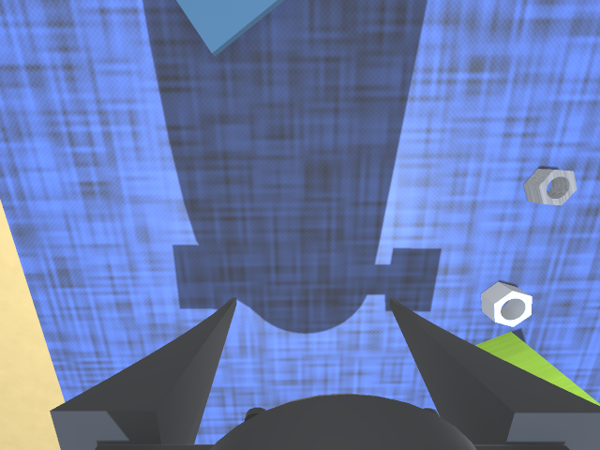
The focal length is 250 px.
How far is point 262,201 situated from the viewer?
0.416 feet

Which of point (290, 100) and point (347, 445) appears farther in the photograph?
point (290, 100)

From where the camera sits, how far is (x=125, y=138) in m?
0.119

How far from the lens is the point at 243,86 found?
0.372ft

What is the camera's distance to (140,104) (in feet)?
0.377

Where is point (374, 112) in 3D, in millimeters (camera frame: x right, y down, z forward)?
(34, -52, 117)

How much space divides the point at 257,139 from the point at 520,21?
0.124m

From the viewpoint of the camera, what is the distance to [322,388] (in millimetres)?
158

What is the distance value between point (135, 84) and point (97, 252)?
0.086 meters

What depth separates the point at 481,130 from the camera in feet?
0.392

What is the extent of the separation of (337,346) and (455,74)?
15.1cm

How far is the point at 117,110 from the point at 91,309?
0.109 metres

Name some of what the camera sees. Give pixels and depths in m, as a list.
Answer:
- nut (511,308): 0.140 m

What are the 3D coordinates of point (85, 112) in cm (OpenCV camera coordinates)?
(-9.8, -5.1, 11.6)

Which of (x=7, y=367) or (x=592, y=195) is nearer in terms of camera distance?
(x=592, y=195)

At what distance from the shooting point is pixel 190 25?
0.107m

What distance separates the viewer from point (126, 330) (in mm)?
145

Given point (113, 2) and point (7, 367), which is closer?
point (113, 2)
